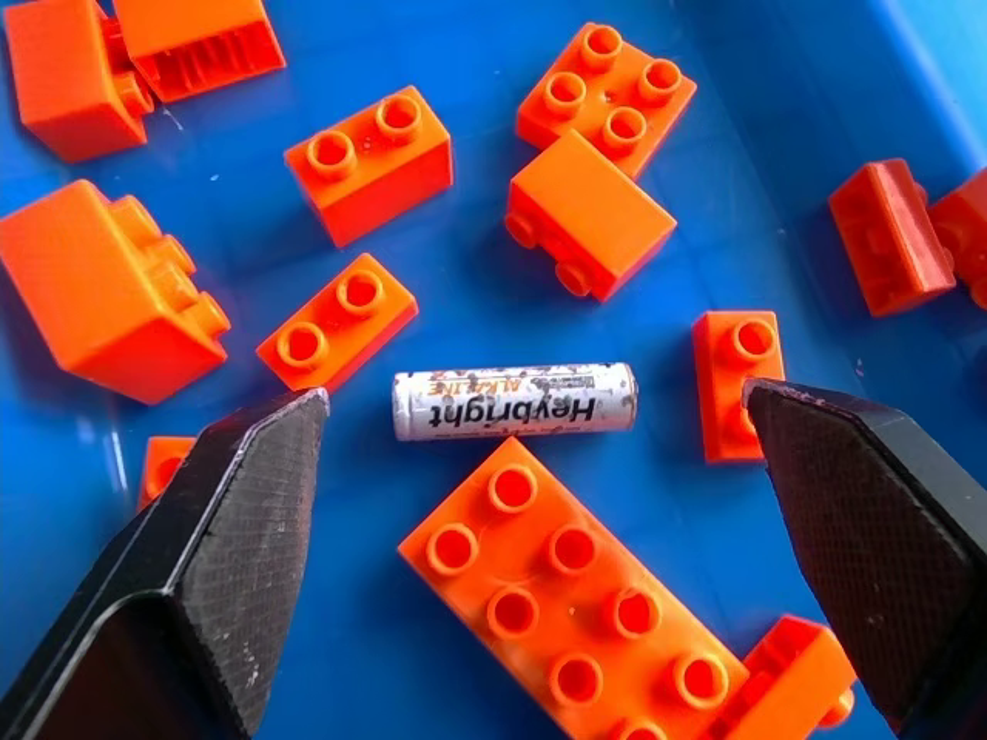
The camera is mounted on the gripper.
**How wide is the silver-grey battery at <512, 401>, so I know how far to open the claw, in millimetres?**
13

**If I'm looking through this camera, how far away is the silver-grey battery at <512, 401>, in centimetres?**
12.0

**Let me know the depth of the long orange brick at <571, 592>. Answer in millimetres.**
112

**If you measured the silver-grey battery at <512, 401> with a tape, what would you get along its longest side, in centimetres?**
4.9

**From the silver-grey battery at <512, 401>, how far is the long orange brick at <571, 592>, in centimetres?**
3.7

